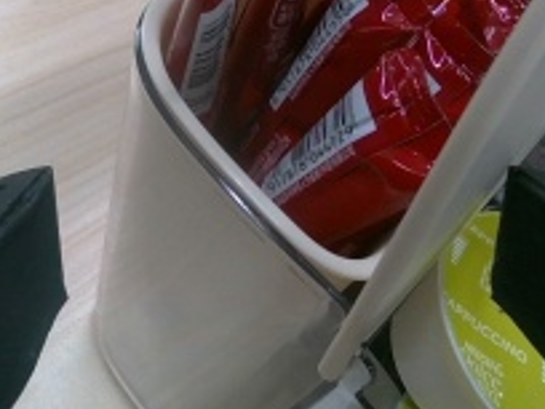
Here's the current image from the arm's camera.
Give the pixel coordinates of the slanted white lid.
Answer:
column 519, row 70
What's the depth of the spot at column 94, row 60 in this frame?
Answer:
0.286 m
